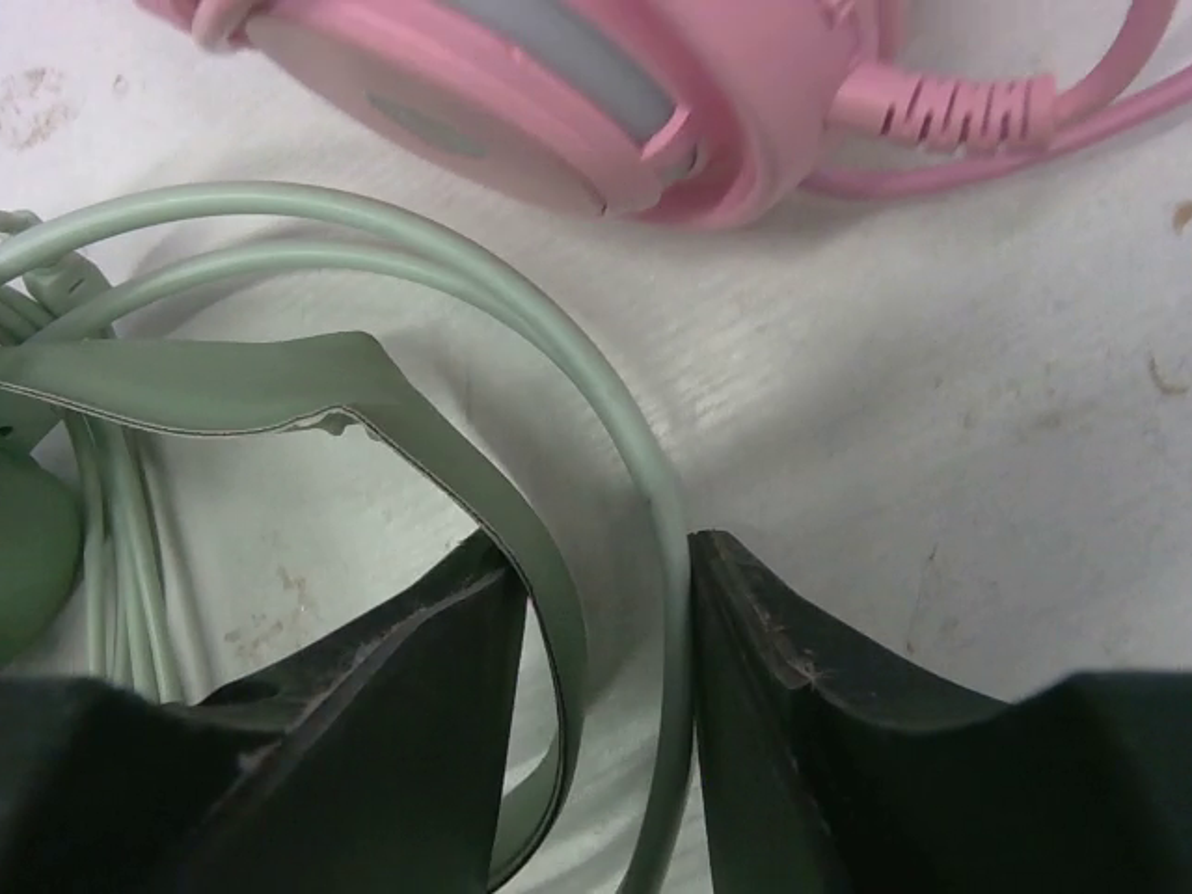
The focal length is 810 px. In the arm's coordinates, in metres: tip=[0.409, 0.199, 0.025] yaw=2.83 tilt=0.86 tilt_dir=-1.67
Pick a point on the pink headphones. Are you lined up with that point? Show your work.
Pink headphones: pixel (660, 110)
Where the gripper would land if lowered vertically: (621, 532)
Gap right in the image: about 0.020 m
Gap up in the image: about 0.059 m
Image right, in the arm's axes = (cos(yaw), sin(yaw)) = (cos(2.83), sin(2.83)) = (-0.952, 0.307)
Image up, in the arm's axes = (-sin(yaw), cos(yaw)) = (-0.307, -0.952)
Move = gap right * image right + gap up * image up = 0.020 * (-0.952, 0.307) + 0.059 * (-0.307, -0.952) = (-0.037, -0.050) m
Target = tip + move = (0.409, 0.199) + (-0.037, -0.050) = (0.372, 0.149) m
Distance to move = sqrt((-0.037)^2 + (-0.050)^2) = 0.062 m
Lined up (within 0.02 m)? 0.062 >= 0.02, so no
